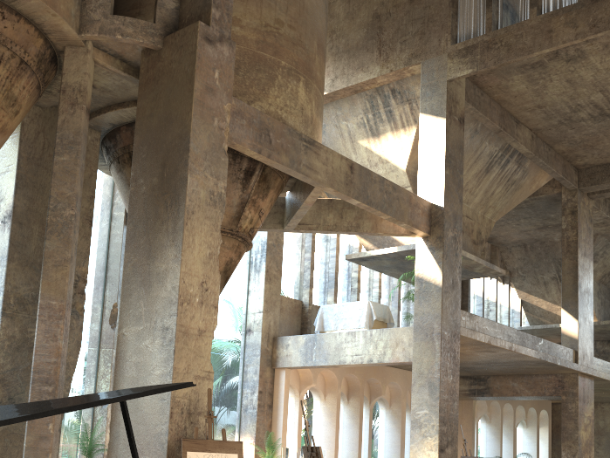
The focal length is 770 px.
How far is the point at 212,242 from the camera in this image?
9.16 metres

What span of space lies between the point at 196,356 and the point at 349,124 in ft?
33.8

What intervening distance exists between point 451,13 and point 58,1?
892 cm

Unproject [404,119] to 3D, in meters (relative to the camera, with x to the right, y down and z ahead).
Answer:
(2.15, -2.34, 17.16)

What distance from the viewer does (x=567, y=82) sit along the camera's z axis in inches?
656

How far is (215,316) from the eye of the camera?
901 cm

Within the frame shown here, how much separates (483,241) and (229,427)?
145 feet

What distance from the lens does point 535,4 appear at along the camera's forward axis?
1475 cm

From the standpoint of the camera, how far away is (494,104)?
1756 centimetres

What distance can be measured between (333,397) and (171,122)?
35.0 feet

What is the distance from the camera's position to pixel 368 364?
15.5 meters

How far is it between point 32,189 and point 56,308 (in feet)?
9.76

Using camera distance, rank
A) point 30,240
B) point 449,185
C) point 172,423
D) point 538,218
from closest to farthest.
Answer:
point 172,423
point 30,240
point 449,185
point 538,218

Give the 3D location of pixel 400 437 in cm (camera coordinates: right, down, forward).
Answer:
(258, 561, 2022)

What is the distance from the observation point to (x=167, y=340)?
28.1 feet

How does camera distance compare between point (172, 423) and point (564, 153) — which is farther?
point (564, 153)

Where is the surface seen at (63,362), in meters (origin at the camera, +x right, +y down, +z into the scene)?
(-2.90, 1.59, 9.03)

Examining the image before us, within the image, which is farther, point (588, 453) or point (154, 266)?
point (588, 453)

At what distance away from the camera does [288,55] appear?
40.7 ft

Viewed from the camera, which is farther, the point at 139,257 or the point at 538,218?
the point at 538,218

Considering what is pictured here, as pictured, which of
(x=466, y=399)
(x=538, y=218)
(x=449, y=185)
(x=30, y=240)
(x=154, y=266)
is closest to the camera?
(x=154, y=266)

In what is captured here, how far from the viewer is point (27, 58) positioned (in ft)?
31.7

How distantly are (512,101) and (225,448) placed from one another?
476 inches
